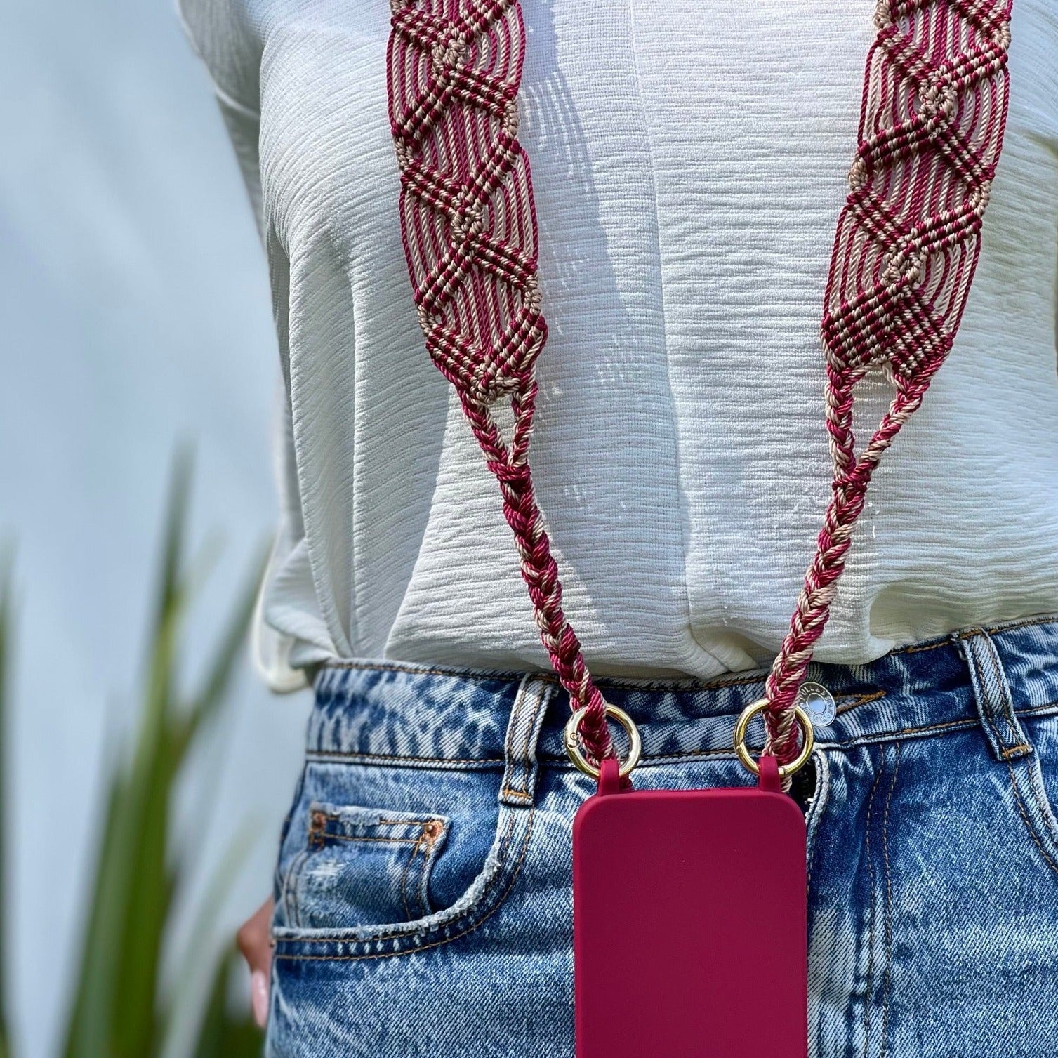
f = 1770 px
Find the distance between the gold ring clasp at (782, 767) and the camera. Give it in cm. 66.2 centimetres.
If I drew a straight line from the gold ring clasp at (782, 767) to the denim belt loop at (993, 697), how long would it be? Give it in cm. 9.1 centimetres.
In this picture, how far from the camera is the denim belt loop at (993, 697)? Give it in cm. 68.4 centimetres.
